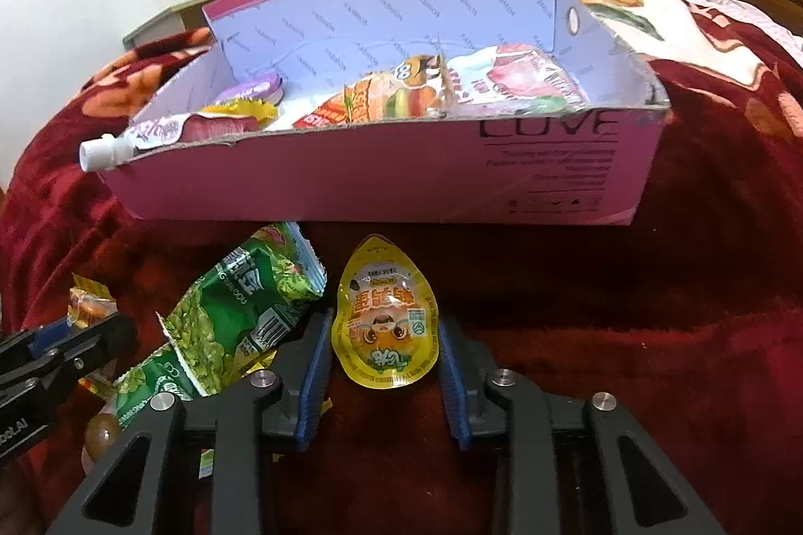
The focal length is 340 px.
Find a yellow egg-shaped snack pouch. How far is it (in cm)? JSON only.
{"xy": [385, 325], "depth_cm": 10.6}
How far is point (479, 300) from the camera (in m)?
0.113
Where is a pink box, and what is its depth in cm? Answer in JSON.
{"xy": [329, 187], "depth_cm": 11.9}
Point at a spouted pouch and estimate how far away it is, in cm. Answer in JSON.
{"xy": [163, 134], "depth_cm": 13.4}
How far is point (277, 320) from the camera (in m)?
0.111
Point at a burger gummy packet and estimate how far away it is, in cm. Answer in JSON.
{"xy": [385, 101], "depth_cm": 11.8}
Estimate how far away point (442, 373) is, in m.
0.095
